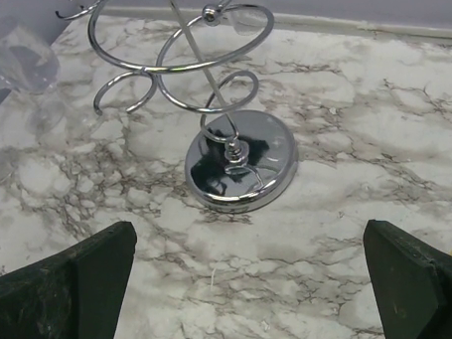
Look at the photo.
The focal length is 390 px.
<question>How far ahead of your fingertips is the rack @ 241,173, counting only the way the gripper faces (cm)? Digits only.</question>
<answer>22.7</answer>
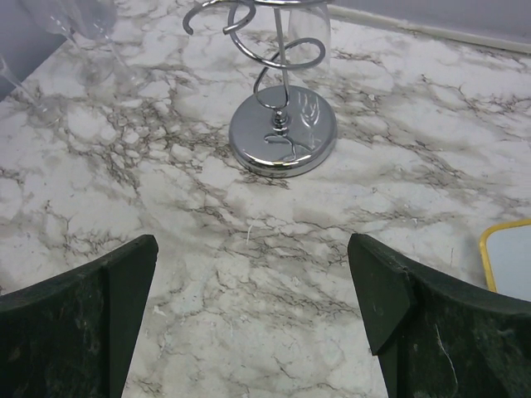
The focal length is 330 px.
<question>How far ahead of your fingertips is the rack @ 284,133, counting only the way the gripper faces (cm)? Digits only.</question>
<answer>25.7</answer>
